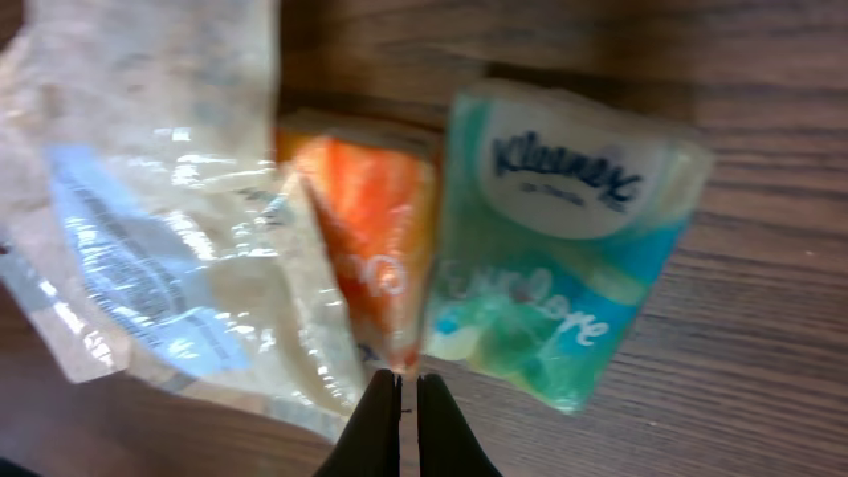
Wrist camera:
Query: Find the true width of the light green packet. Tell me briefly.
Result: Approximately 0.048 meters.
